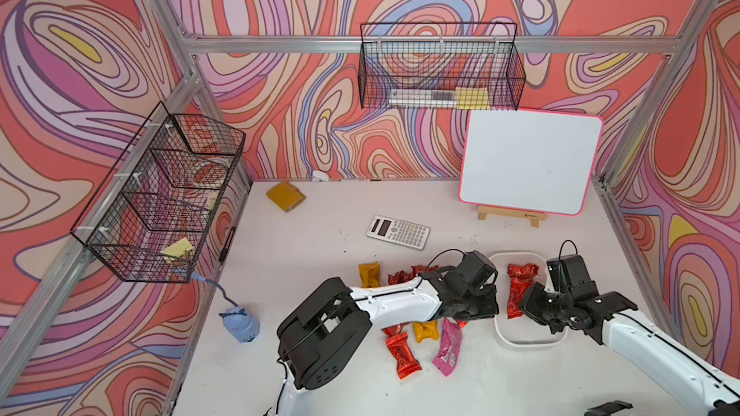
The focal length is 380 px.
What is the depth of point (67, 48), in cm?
61.8
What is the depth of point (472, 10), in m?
0.881
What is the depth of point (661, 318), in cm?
95.1
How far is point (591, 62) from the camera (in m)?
0.975
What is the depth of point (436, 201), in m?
1.157
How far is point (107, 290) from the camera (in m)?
0.707
